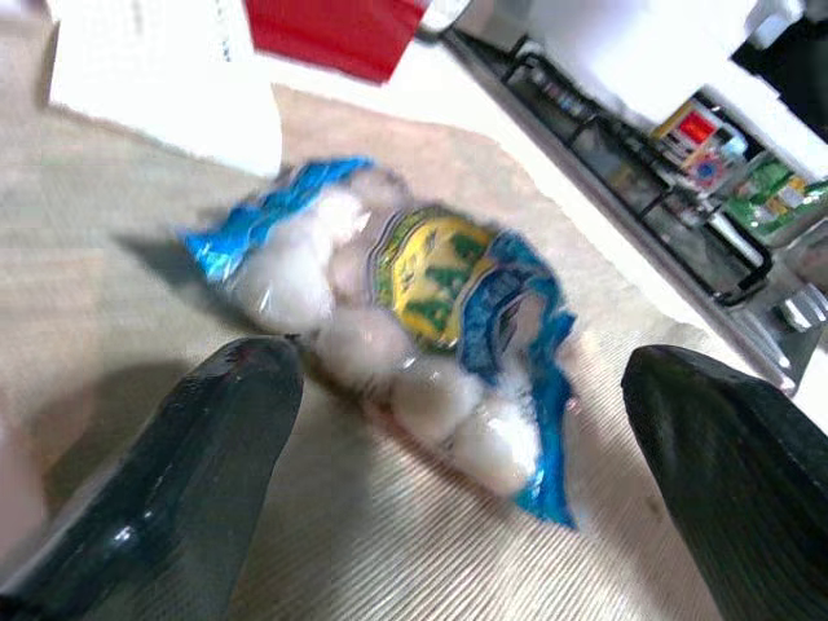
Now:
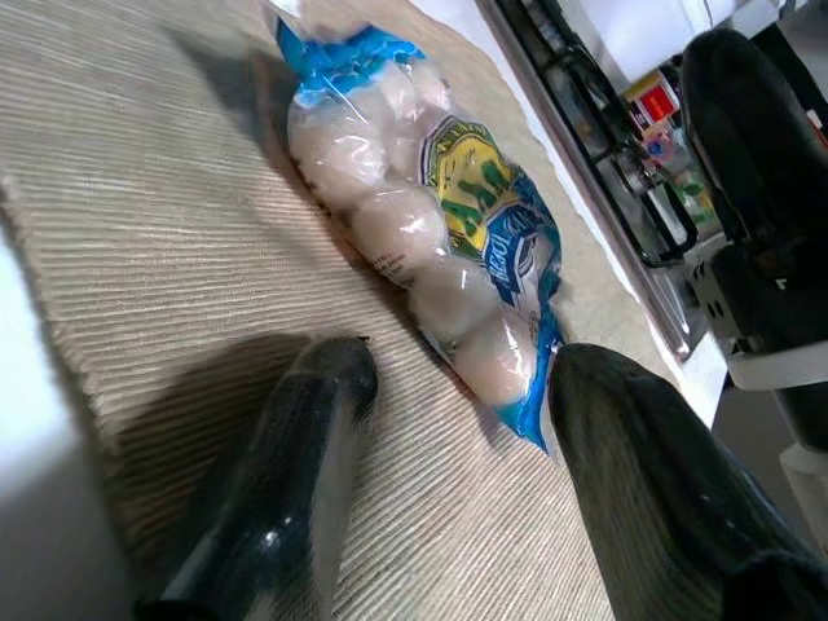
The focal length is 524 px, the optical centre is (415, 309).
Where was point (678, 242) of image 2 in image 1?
[756, 264]
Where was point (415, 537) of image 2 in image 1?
out of view
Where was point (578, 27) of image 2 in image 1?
[594, 89]
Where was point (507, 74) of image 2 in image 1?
[536, 156]
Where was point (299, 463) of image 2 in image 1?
on the gripper
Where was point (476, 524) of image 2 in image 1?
out of view
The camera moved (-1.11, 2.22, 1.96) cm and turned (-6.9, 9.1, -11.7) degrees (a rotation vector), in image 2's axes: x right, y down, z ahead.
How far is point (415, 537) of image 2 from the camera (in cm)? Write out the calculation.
In image 1: out of view, so can't triangulate
Depth ≈ 10.3 cm
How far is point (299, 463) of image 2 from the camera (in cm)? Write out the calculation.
In image 1: it moves with the camera, so can't triangulate
Depth ≈ 6.3 cm
